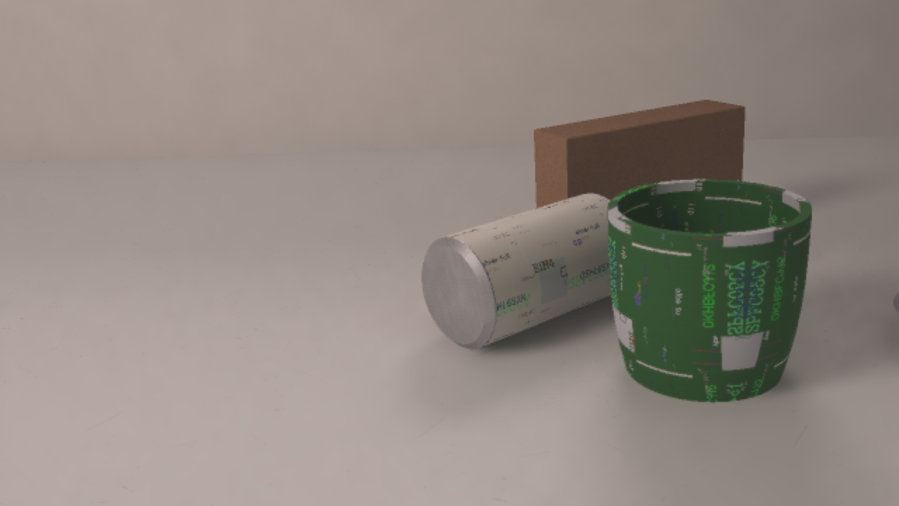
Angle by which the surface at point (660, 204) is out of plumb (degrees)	0
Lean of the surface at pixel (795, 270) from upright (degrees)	2
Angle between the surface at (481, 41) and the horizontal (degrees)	90
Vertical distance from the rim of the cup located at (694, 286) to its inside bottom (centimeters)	8.7
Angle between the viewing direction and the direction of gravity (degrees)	71
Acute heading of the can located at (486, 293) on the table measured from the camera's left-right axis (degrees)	38
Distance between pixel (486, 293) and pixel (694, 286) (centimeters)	11.6
